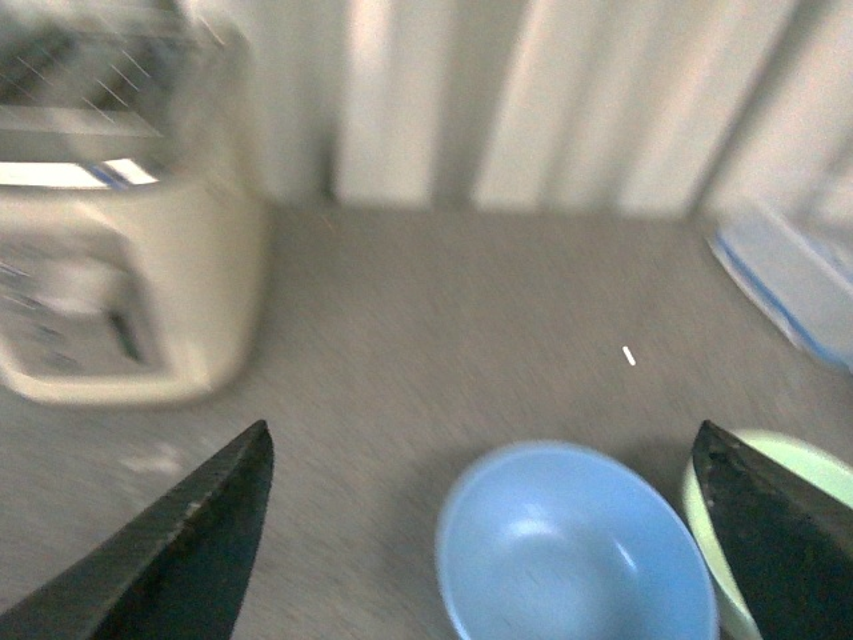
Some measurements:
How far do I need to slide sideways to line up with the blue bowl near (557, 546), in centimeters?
7.7 to the right
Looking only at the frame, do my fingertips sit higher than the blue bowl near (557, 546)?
yes
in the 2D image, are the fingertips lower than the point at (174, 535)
no
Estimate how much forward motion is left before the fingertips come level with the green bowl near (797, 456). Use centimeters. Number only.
22.0
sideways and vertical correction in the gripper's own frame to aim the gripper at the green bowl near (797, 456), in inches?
10.8 to the right, then 8.5 down
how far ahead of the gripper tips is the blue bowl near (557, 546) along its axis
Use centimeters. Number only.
14.9
